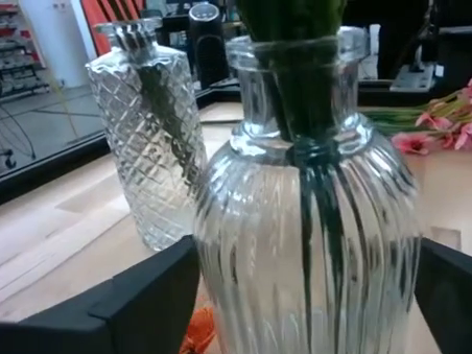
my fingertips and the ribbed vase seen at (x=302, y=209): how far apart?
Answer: The distance from the fingertips to the ribbed vase seen at (x=302, y=209) is 3.9 centimetres.
